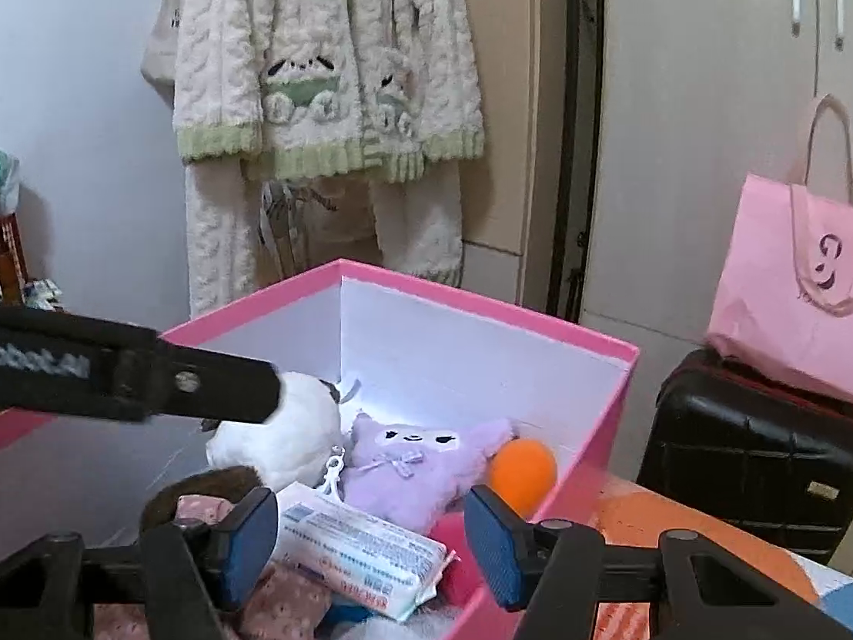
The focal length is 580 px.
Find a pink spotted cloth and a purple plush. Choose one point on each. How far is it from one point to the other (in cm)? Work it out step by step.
Pink spotted cloth: pixel (277, 624), depth ≈ 19.5 cm
Purple plush: pixel (401, 475), depth ≈ 28.6 cm
Gap across the image ≈ 6.4 cm
Depth gap = 28.6 - 19.5 = 9.1 cm
Straight-line distance = sqrt(gap across the image^2 + depth gap^2) = sqrt(6.4^2 + 9.1^2) = 11.1 cm
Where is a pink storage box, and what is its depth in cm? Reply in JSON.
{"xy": [431, 353], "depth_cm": 35.8}
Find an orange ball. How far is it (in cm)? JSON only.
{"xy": [521, 468], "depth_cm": 31.1}
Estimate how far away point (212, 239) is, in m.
0.874
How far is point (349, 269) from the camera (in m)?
0.372
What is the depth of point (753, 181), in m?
0.651
